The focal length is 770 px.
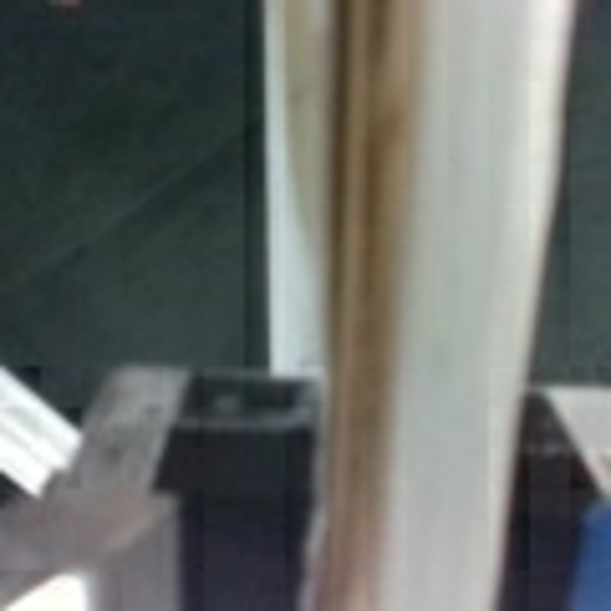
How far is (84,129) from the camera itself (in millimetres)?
622

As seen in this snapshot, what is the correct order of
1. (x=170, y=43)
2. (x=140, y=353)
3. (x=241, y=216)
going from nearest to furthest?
(x=170, y=43) < (x=241, y=216) < (x=140, y=353)

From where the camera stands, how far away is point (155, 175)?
0.641m

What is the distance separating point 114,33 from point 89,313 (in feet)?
0.840

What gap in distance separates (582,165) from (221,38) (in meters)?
0.293

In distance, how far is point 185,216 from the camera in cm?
66.3

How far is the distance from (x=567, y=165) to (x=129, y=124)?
0.346 m

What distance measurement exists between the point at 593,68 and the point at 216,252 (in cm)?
33.6

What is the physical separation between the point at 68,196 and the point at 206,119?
139 mm

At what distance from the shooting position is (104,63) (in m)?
0.593

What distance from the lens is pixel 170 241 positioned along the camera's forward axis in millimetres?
677

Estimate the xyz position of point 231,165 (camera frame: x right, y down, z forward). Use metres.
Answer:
(-0.081, -0.135, 0.635)

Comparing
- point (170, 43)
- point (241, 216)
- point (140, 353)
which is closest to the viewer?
point (170, 43)

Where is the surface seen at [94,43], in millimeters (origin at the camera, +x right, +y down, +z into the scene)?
(-176, -214, 585)

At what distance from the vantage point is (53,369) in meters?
0.755

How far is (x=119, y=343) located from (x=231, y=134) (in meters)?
0.241

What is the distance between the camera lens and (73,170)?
641 mm

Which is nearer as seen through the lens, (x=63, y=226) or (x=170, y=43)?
(x=170, y=43)

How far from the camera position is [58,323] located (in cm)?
72.6

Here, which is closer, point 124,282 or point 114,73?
point 114,73

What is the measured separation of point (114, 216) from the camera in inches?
26.12

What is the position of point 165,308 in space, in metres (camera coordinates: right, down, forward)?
(-0.153, -0.020, 0.717)

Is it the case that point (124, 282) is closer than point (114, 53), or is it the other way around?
point (114, 53)
